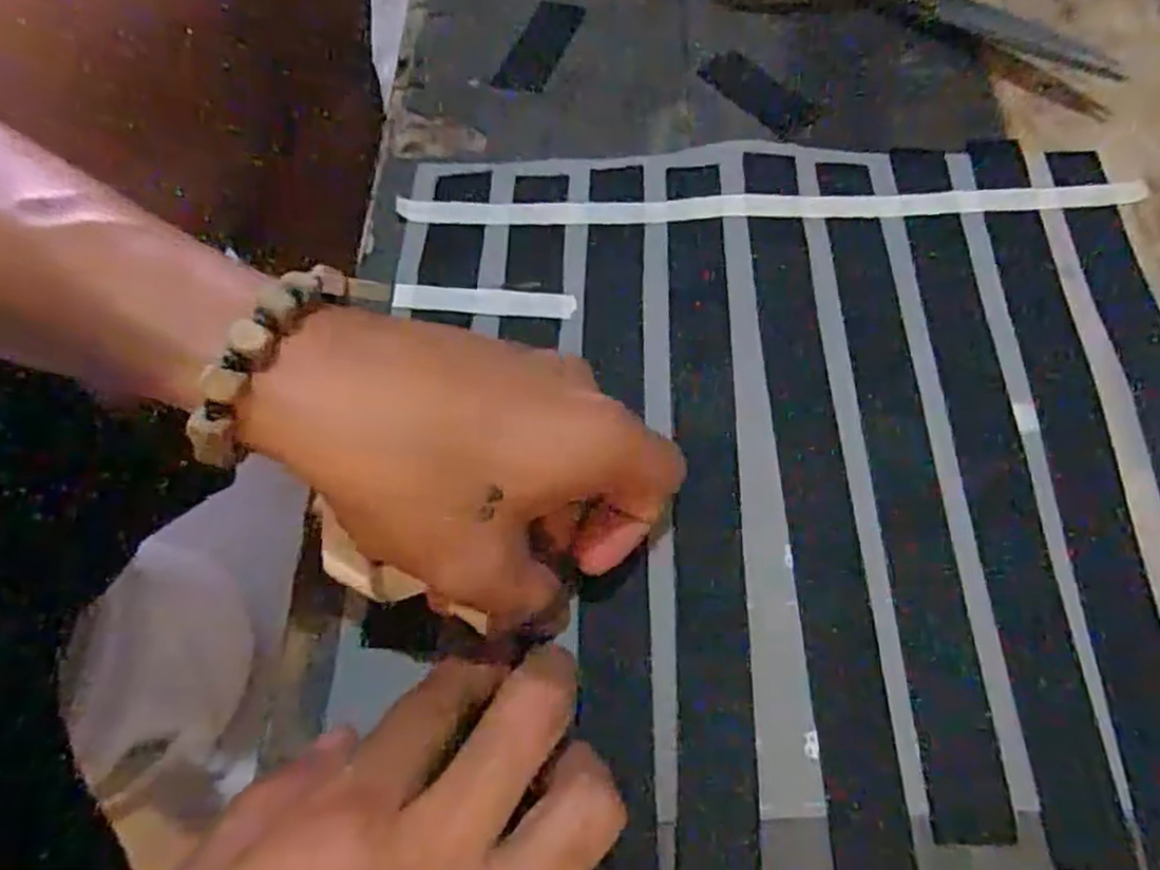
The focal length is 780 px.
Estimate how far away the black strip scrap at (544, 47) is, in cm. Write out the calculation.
Edge pixels: (568, 3), (512, 91)
Actual size ≈ 5.6 cm
Size in the image = √((568 - 512)² + (91 - 3)²) = 104 px
Depth = focal length × actual size / size in the image = 780 × 5.6 / 104 = 42.0 cm
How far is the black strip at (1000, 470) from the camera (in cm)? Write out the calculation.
Edge pixels: (903, 151), (1097, 869)
Actual size ≈ 29.5 cm
Size in the image = √((1097 - 903)² + (869 - 151)²) = 744 px
Depth = focal length × actual size / size in the image = 780 × 29.5 / 744 = 30.9 cm
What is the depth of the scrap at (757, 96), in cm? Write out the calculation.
Edge pixels: (712, 56), (806, 128)
Actual size ≈ 6.1 cm
Size in the image = √((806 - 712)² + (128 - 56)²) = 118 px
Depth = focal length × actual size / size in the image = 780 × 6.1 / 118 = 40.3 cm
